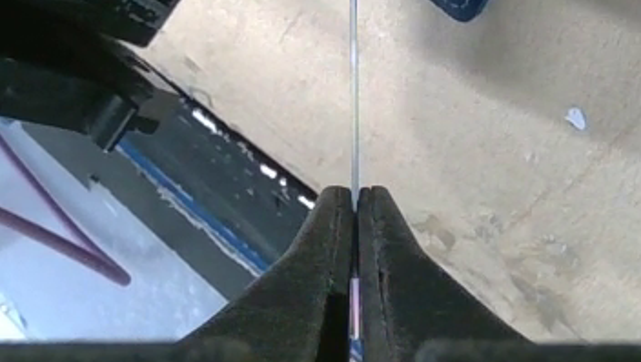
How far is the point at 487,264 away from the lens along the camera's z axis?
9.44 inches

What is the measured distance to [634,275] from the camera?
0.198 metres

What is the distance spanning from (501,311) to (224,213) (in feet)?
0.459

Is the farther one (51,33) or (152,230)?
(152,230)

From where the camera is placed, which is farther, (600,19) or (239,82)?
(239,82)

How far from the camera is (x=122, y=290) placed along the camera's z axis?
0.511 metres

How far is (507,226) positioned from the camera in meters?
0.222

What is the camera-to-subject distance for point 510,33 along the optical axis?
0.594ft

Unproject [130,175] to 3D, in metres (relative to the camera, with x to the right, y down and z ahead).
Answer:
(-0.091, -0.003, 0.389)

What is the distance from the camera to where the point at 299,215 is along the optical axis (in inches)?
11.77

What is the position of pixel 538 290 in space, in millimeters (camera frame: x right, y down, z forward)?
(63, 31, 229)

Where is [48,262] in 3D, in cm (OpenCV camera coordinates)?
(-20.3, 6.0, 61.1)

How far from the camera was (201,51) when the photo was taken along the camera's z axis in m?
0.291

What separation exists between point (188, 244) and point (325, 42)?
18.1cm

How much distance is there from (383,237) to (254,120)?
183mm

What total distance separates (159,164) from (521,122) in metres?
0.210

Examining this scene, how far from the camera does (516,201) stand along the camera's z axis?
0.213m

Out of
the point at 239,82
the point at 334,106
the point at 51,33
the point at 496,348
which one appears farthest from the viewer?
the point at 239,82

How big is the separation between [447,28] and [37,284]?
0.573m

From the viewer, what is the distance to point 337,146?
0.857ft

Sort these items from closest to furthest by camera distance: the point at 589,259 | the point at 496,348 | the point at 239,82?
the point at 496,348
the point at 589,259
the point at 239,82
